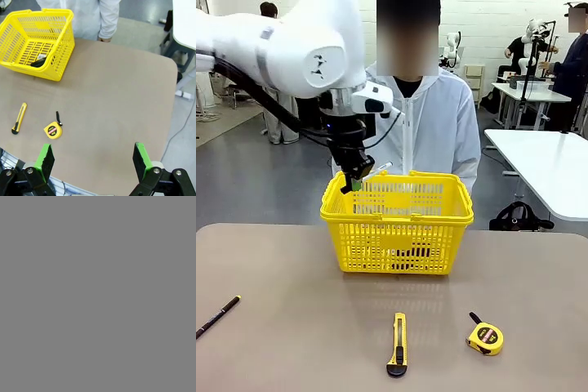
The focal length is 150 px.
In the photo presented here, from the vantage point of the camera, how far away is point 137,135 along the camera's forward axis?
508mm

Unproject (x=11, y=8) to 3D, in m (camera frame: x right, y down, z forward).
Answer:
(-1.643, -1.748, 2.132)

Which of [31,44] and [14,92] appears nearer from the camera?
[14,92]

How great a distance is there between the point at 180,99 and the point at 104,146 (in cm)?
123.7

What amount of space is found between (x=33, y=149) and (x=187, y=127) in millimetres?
1415

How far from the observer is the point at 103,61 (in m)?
0.598

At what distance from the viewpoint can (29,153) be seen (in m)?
0.532

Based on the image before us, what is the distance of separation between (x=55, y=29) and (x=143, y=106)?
479 millimetres

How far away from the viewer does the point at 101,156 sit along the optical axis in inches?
19.77

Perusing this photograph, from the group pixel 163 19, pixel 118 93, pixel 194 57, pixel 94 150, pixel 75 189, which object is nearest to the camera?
pixel 94 150

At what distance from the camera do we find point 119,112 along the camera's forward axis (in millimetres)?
536

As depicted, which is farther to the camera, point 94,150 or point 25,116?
point 25,116

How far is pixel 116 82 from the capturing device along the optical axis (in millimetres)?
569

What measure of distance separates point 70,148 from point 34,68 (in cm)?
31.0

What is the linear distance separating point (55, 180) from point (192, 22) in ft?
3.611

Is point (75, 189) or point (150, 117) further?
point (75, 189)

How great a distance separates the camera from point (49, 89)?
594mm

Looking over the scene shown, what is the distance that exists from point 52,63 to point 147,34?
1.627 m

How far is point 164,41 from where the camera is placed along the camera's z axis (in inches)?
58.87

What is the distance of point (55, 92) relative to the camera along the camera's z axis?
0.587 meters

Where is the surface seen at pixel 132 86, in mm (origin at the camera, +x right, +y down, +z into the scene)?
(134, -46, 558)

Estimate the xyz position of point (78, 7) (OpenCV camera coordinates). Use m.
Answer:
(-0.083, -0.411, 0.580)

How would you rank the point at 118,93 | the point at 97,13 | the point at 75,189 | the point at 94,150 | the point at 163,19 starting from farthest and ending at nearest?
the point at 163,19, the point at 97,13, the point at 75,189, the point at 118,93, the point at 94,150
